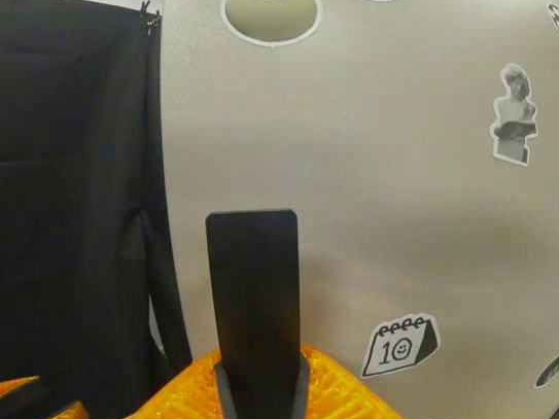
(1) Distance from camera to the spot at x=350, y=363 minus distance to the door handle at x=253, y=294: what is it (cm)? Roughly is fine. Just the number.
Solution: 4
(2) Distance from camera to the spot at x=251, y=164 minus distance to the spot at x=257, y=343: what is it (cm)? Roughly is fine. Just the number.
Solution: 3
(3) Distance from camera to the spot at x=259, y=143 minus distance to the spot at x=213, y=413: what is it (cm)? Roughly is fine. Just the number.
Solution: 6
